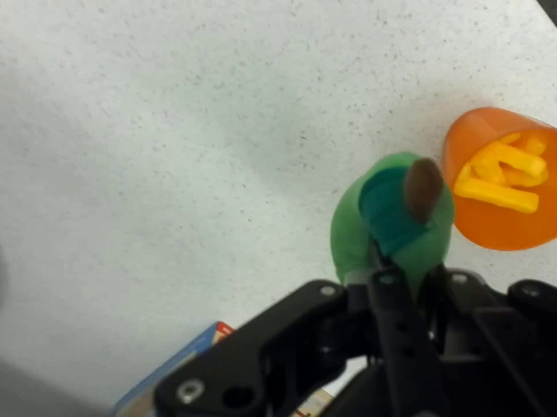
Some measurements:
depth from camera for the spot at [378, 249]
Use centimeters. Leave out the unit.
14.7

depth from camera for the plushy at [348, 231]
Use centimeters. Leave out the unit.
16.1

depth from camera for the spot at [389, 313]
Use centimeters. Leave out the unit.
10.1

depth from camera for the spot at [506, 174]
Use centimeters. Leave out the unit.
24.4

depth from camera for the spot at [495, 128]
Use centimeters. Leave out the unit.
22.4

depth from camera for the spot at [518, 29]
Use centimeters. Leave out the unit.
25.5

